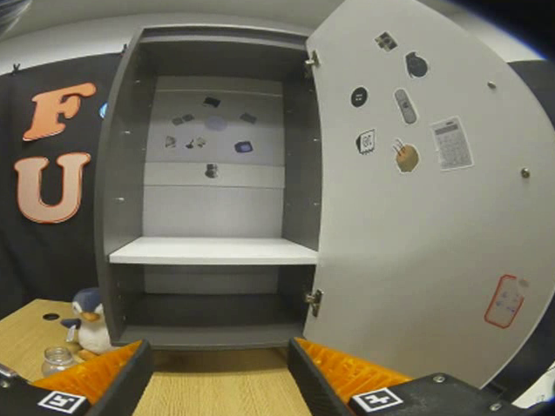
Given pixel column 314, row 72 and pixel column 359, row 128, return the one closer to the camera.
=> Pixel column 359, row 128.
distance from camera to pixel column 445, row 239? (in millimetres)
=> 232 mm.
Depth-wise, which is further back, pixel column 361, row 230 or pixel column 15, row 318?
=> Pixel column 15, row 318.
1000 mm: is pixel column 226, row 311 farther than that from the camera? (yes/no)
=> No.
